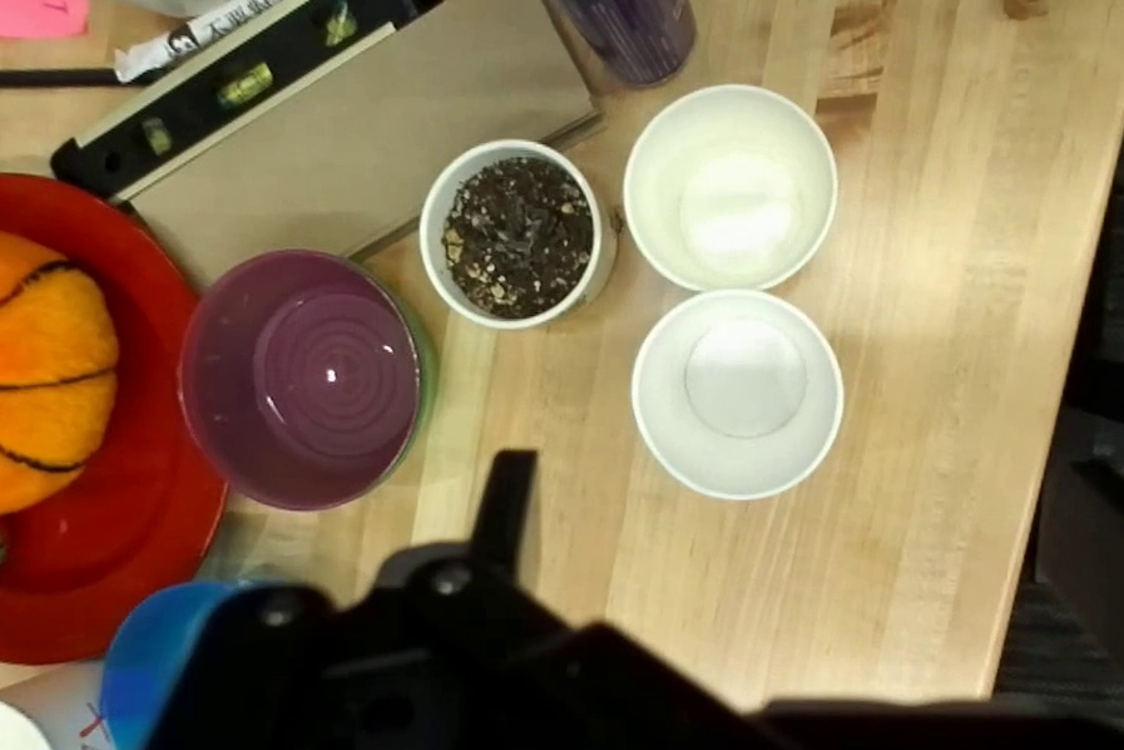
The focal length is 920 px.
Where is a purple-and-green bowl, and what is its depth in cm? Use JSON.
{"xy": [306, 351], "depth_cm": 45.5}
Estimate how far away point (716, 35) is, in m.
0.422
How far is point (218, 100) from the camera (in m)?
0.456
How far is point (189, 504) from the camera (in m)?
0.482
